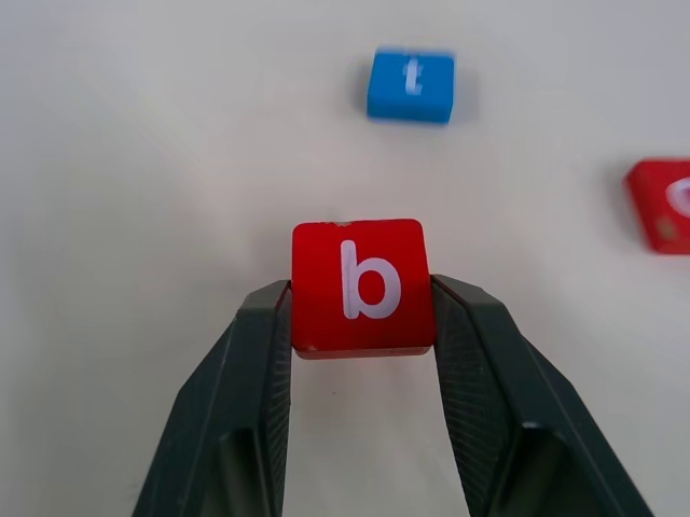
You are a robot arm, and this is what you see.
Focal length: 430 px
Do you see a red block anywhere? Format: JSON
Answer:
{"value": true}
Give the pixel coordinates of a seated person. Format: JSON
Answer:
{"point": null}
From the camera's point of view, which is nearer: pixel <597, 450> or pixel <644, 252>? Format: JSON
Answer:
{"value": "pixel <597, 450>"}
